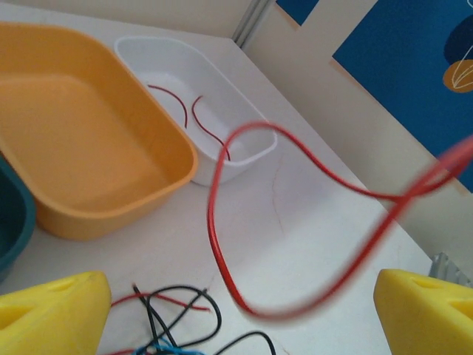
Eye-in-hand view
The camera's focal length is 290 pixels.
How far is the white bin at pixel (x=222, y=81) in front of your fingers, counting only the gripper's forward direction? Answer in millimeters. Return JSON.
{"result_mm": 420}
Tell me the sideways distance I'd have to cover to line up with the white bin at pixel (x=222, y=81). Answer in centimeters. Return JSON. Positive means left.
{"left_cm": 2.7}
